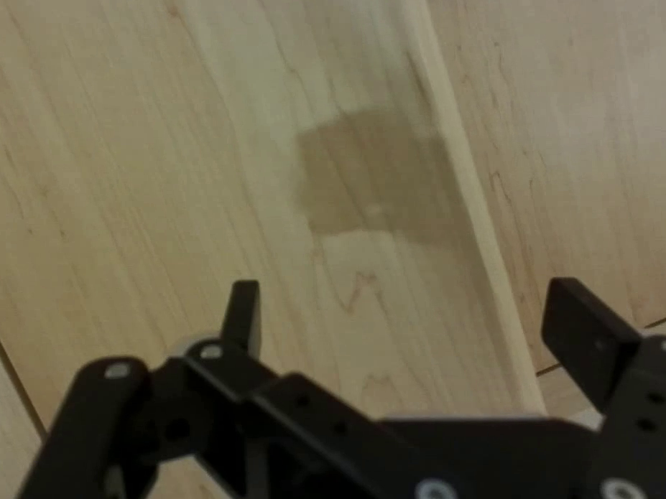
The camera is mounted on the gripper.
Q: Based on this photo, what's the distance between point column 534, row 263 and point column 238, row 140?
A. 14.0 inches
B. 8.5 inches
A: A
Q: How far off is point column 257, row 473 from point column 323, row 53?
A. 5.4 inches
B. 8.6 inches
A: A
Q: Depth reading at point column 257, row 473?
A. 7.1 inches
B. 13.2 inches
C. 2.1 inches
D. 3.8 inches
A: D
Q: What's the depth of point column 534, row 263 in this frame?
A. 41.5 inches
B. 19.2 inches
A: B
